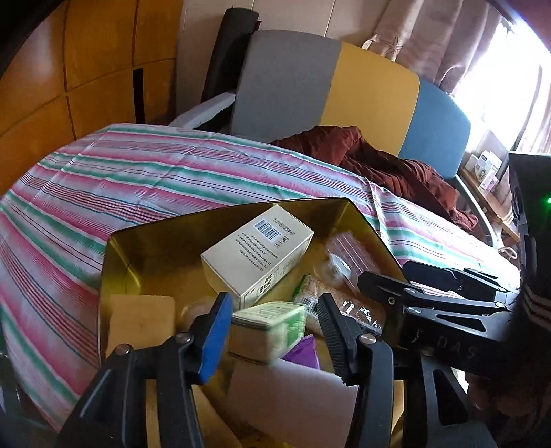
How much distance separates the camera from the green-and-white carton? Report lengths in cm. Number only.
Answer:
11.2
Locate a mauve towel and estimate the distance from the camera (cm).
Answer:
can't see any mauve towel
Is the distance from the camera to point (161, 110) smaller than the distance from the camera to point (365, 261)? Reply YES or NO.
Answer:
NO
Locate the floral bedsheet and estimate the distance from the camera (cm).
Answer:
not in the image
